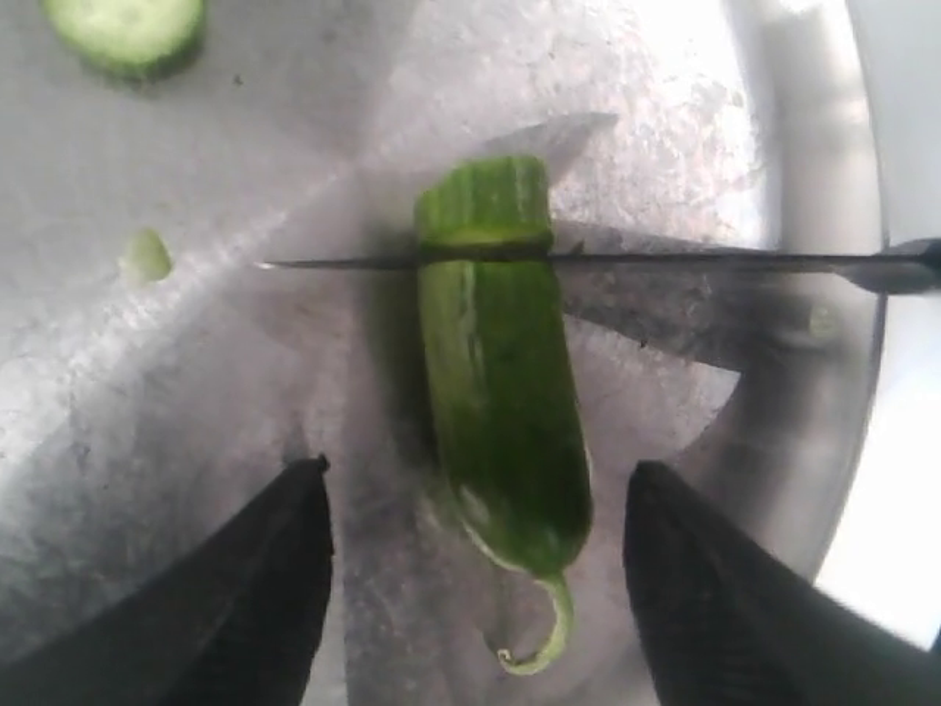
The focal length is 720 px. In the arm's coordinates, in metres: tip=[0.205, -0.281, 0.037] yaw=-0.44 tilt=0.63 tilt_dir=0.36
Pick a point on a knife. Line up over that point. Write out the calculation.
Knife: at (632, 264)
Where the gripper would land: (478, 513)
Offset right in the image ≈ 0.039 m
Offset up in the image ≈ 0.045 m
Image right, in the arm's axes = (cos(yaw), sin(yaw)) = (cos(-0.44), sin(-0.44)) = (0.905, -0.426)
Image up, in the arm's axes = (-sin(yaw), cos(yaw)) = (0.426, 0.905)
Move = offset right × image right + offset up × image up = 0.039 × (0.905, -0.426) + 0.045 × (0.426, 0.905) = (0.054, 0.024) m
Goal = tip + move = (0.205, -0.281) + (0.054, 0.024) = (0.259, -0.257) m
Distance to move = √(0.054² + 0.024²) = 0.059 m
Lined up already (within 0.02 m)? 0.059 ≥ 0.02, so no
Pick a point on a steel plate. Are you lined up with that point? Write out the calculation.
Steel plate: at (237, 339)
Where the gripper would land: (478, 513)
Offset right in the image ≈ -0.037 m
Offset up in the image ≈ 0.028 m
Image right, in the arm's axes = (cos(yaw), sin(yaw)) = (cos(-0.44), sin(-0.44)) = (0.905, -0.426)
Image up, in the arm's axes = (-sin(yaw), cos(yaw)) = (0.426, 0.905)
Move = offset right × image right + offset up × image up = -0.037 × (0.905, -0.426) + 0.028 × (0.426, 0.905) = (-0.022, 0.041) m
Goal = tip + move = (0.205, -0.281) + (-0.022, 0.041) = (0.183, -0.240) m
Distance to move = √((-0.022)² + 0.041²) = 0.047 m
Lined up (within 0.02 m)? 0.047 ≥ 0.02, so no
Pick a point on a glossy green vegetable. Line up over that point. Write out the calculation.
Glossy green vegetable: at (500, 397)
Where the gripper would land: (478, 513)
Offset right in the image ≈ -0.004 m
Offset up in the image ≈ 0.019 m
Image right, in the arm's axes = (cos(yaw), sin(yaw)) = (cos(-0.44), sin(-0.44)) = (0.905, -0.426)
Image up, in the arm's axes = (-sin(yaw), cos(yaw)) = (0.426, 0.905)
Move = offset right × image right + offset up × image up = -0.004 × (0.905, -0.426) + 0.019 × (0.426, 0.905) = (0.004, 0.019) m
Goal = tip + move = (0.205, -0.281) + (0.004, 0.019) = (0.209, -0.262) m
Distance to move = √(0.004² + 0.019²) = 0.019 m
Lined up already (within 0.02 m)? 0.019 < 0.02, so yes
